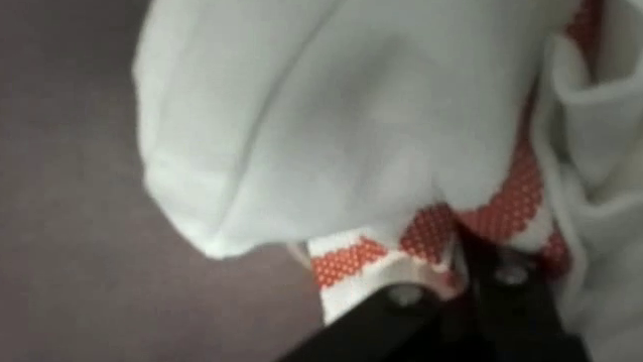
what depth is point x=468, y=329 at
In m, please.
Point x=468, y=329 sits about 0.120m away.
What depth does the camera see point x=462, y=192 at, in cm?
13.2cm.
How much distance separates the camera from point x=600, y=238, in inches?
Close to 5.0in.
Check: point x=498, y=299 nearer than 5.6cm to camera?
Nope.
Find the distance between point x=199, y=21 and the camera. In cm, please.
Maybe 13.6cm.
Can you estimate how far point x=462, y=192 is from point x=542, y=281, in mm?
Straight line: 22mm.
